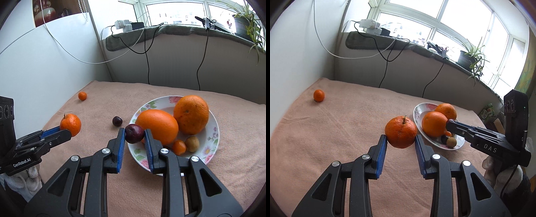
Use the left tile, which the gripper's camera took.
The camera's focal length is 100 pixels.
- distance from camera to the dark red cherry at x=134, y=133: 11.2 centimeters
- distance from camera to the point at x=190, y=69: 35.5 centimeters
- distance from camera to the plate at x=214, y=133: 13.8 centimeters
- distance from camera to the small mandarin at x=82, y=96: 37.5 centimeters
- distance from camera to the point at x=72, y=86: 41.0 centimeters
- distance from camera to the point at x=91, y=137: 23.7 centimeters
